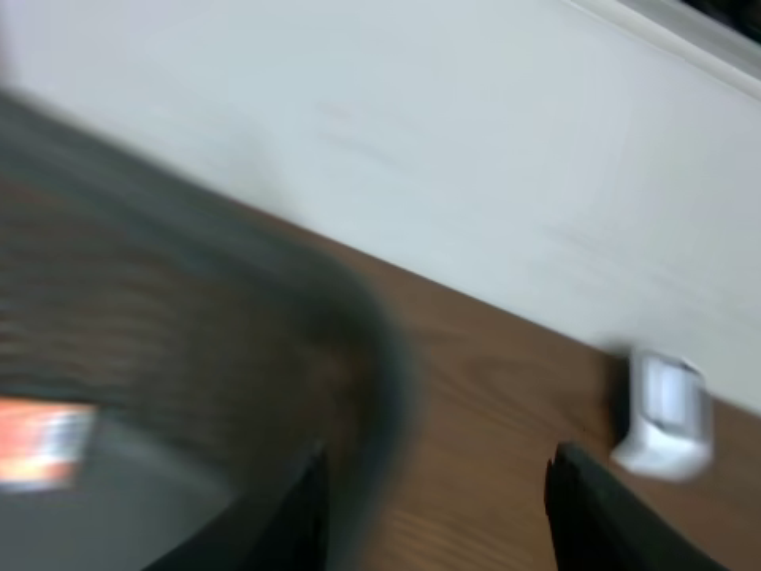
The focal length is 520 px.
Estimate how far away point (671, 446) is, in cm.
55.7
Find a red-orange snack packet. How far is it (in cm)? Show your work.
Pixel: (7, 443)
Endpoints: (3, 488), (11, 398)
Apparent size = √((11 - 3)² + (488 - 398)²) = 90 px
Actual size ≈ 6.5 cm
Depth = focal length · actual size / apparent size = 520 · 6.5 / 90 = 37.6 cm
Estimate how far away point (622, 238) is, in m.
0.55
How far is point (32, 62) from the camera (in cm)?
49.3
